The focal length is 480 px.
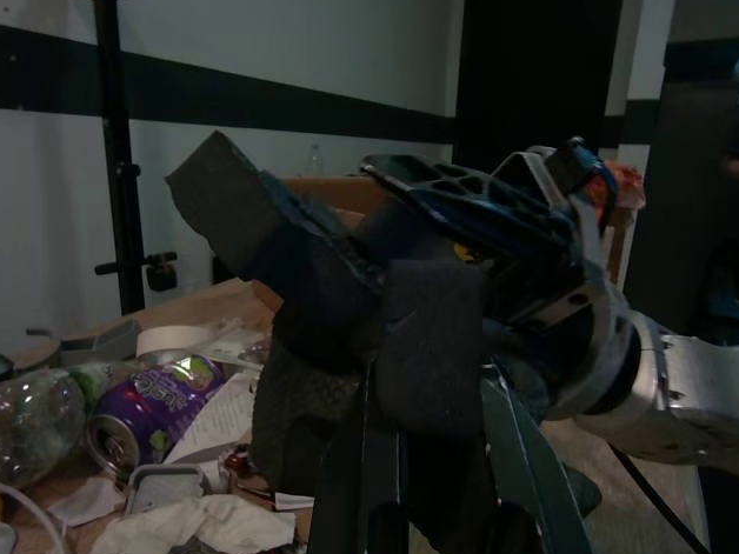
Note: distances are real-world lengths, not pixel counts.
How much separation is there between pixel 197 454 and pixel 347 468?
30.7 centimetres

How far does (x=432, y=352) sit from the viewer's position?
0.08 metres

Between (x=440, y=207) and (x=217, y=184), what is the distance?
5.9cm

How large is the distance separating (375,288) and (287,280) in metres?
0.02

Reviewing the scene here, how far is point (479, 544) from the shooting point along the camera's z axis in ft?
0.22

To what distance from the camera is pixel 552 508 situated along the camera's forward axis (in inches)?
2.49

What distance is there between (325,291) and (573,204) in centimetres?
12.4

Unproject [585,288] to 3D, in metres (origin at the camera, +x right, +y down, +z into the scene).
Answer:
(0.074, 0.004, 0.160)

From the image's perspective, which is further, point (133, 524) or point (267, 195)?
point (133, 524)

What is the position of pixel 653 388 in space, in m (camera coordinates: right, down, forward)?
(0.123, 0.048, 0.201)

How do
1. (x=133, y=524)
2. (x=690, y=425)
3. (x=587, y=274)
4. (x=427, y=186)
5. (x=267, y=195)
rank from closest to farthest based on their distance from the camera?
(x=267, y=195), (x=427, y=186), (x=587, y=274), (x=690, y=425), (x=133, y=524)

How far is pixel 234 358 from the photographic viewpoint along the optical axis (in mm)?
431

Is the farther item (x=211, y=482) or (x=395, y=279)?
(x=211, y=482)

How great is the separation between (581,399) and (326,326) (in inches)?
5.41

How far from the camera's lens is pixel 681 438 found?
0.683 feet

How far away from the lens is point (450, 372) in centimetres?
7.4

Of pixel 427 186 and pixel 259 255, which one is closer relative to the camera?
pixel 259 255

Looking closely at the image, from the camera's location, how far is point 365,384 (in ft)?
0.28

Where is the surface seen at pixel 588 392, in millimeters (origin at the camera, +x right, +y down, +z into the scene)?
(90, 47, 192)

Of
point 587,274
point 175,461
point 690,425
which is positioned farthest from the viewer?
point 175,461

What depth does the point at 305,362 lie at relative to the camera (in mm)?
112

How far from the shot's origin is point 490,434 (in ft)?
0.23

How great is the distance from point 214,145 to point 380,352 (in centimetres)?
5.7
